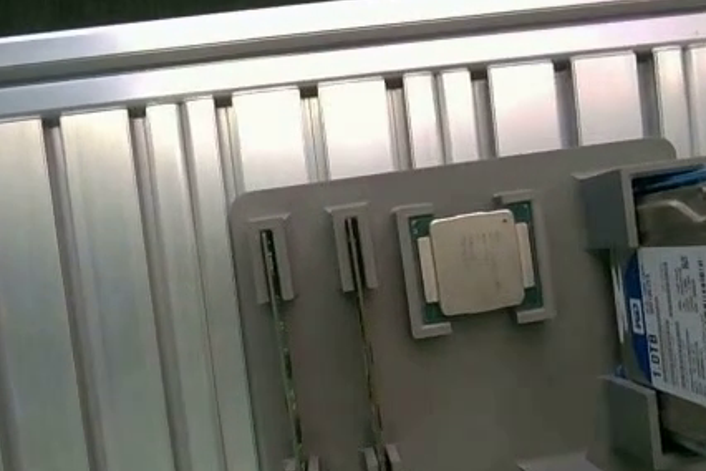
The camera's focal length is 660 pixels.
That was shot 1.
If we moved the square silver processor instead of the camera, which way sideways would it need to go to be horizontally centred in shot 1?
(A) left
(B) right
(A) left
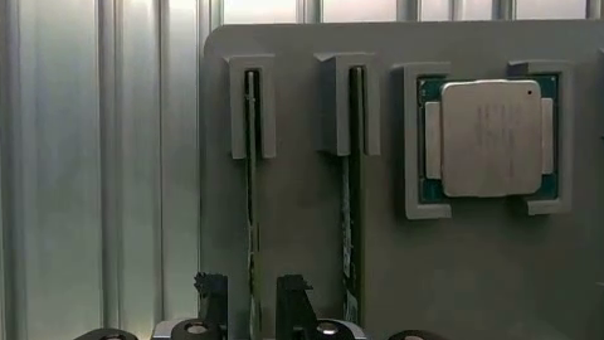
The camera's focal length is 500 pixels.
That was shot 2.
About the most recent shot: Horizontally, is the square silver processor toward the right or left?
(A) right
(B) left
(A) right
